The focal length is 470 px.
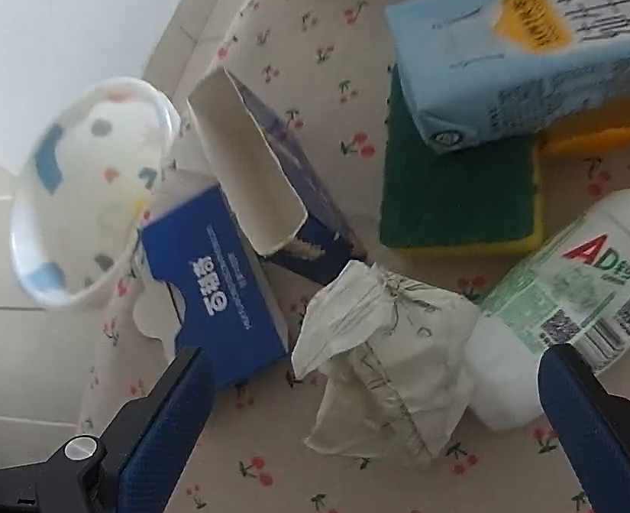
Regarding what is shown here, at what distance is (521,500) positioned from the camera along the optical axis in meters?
0.149

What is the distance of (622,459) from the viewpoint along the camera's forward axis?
6.3 centimetres

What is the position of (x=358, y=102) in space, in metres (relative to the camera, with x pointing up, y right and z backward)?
(0.076, 0.021, -0.225)

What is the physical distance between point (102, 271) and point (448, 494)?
0.387 meters

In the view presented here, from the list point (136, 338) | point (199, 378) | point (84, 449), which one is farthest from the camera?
point (136, 338)

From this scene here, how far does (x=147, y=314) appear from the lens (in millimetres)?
240

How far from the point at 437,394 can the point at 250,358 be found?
0.083 metres

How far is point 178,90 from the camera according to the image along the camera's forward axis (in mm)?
780

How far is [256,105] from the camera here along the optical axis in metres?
0.195

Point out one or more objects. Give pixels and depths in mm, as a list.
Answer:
- torn blue cardboard box (223, 277): 203 mm
- crumpled whitish paper wad (391, 368): 131 mm
- light blue drink carton (544, 55): 121 mm

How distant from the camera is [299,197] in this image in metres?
0.152

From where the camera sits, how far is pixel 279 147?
0.176 metres

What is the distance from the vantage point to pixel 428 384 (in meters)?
0.133

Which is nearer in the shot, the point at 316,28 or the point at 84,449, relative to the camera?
the point at 84,449

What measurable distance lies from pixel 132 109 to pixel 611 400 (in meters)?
0.389

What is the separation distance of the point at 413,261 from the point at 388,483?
3.61 inches

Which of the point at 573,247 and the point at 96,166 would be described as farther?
the point at 96,166

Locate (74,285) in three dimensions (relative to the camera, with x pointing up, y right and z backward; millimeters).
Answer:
(-28, -214, -378)
